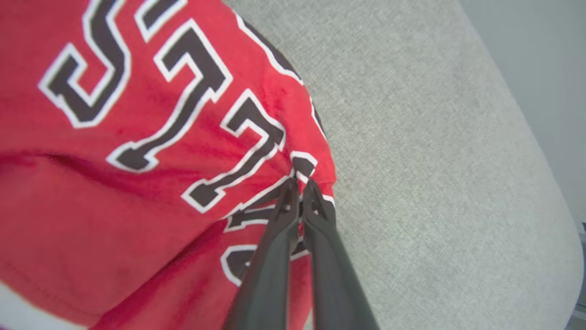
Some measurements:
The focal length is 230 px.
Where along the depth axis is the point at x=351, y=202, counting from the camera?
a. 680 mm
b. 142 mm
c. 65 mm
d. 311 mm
b
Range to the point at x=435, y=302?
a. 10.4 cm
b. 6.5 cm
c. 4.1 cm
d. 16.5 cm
d
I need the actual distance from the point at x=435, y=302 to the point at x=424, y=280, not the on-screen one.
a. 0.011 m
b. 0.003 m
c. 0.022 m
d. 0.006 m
c
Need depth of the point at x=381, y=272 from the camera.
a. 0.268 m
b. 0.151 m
b
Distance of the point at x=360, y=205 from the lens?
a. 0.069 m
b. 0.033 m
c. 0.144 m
c
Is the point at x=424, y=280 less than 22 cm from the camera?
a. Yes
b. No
a
